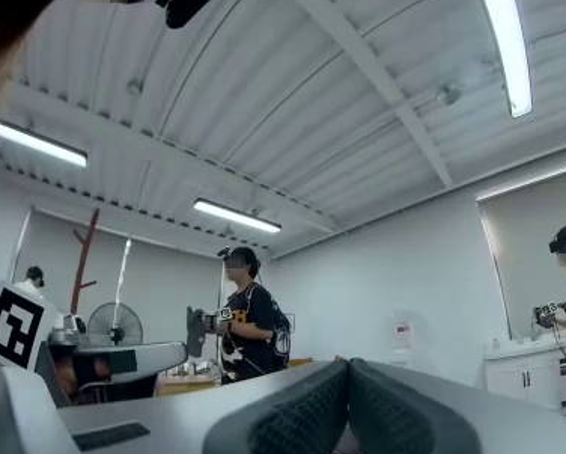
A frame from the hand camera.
Q1. Say which is nearer to the lens: the spot at pixel (x=359, y=116) or the spot at pixel (x=384, y=350).
A1. The spot at pixel (x=359, y=116).

Q2. Please report how much more distance separates the camera from the spot at pixel (x=277, y=220) than from the spot at pixel (x=175, y=171). Roughly is fine.
A2. 1.6 metres.

Q3. Estimate the true distance between the spot at pixel (x=324, y=278) and the spot at pixel (x=384, y=350). Roughly is fine.
A3. 1.8 metres.

Q4. So how far away from us is the spot at pixel (x=524, y=138) in this picture? Roughly is fine.
A4. 1.7 metres.

